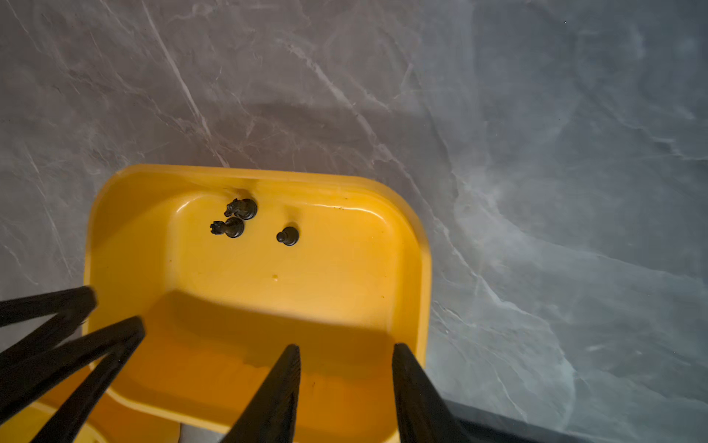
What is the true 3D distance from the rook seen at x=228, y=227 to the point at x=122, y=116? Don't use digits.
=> Seven inches.
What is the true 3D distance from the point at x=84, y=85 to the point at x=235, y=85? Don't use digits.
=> Seven inches.
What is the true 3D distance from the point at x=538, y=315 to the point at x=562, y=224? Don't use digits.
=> Three inches.
